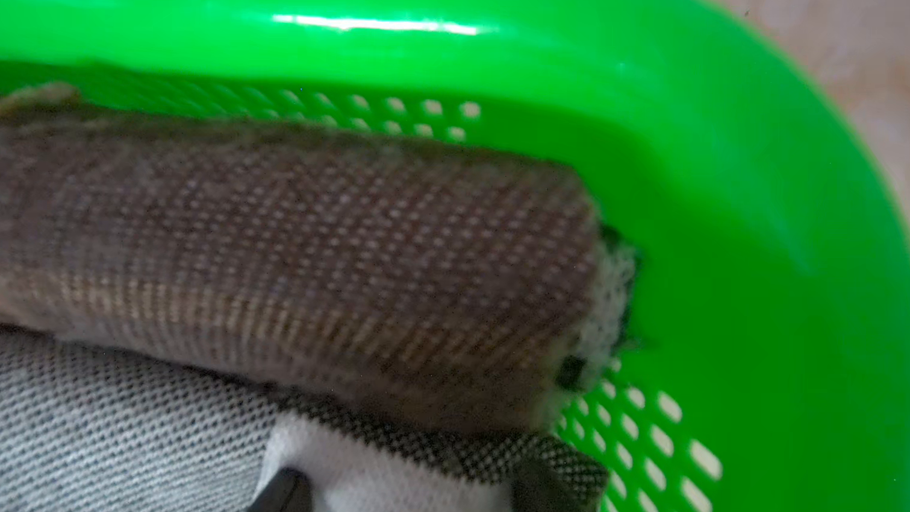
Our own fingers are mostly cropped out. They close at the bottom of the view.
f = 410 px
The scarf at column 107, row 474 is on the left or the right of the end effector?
Left
